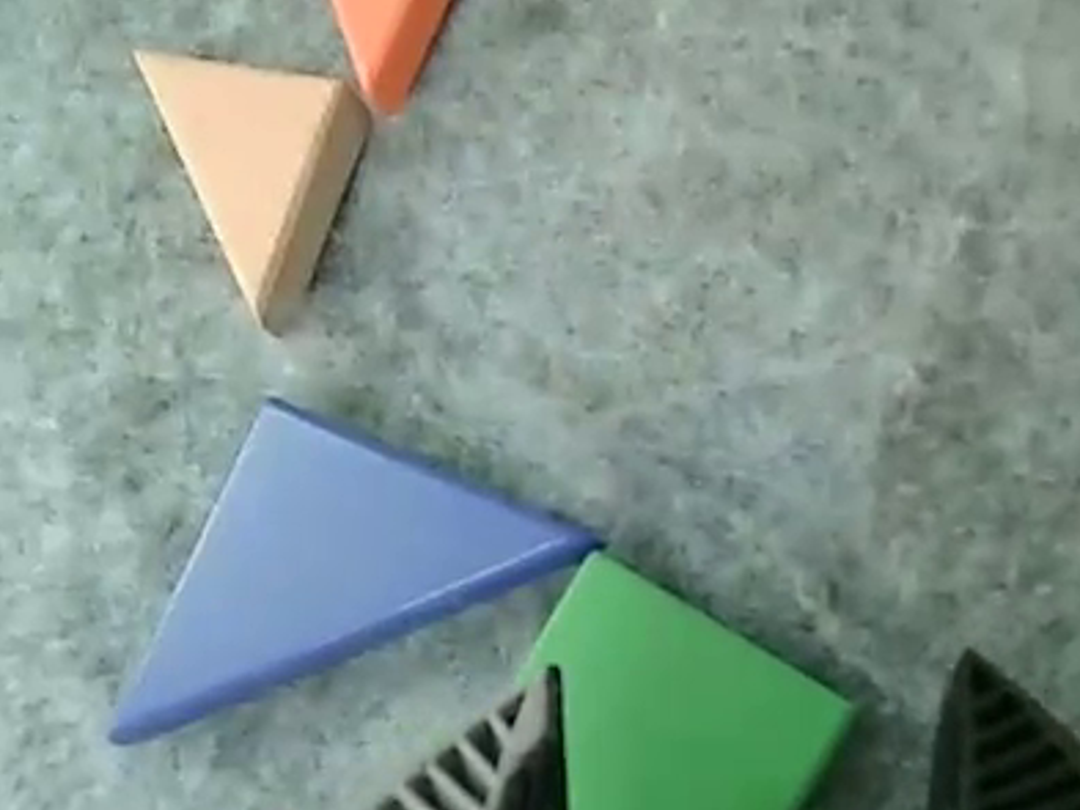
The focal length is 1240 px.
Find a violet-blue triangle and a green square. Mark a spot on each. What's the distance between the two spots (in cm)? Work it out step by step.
Violet-blue triangle: pixel (331, 558), depth ≈ 14.7 cm
Green square: pixel (674, 759), depth ≈ 13.1 cm
Gap across the image ≈ 4.6 cm
Depth gap = 14.7 − 13.1 = 1.6 cm
Distance = √(gap across the image² + depth gap²) = √(4.6² + 1.6²) = 4.9 cm
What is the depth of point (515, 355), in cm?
15.3
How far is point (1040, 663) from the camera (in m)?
0.13
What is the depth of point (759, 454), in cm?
14.4
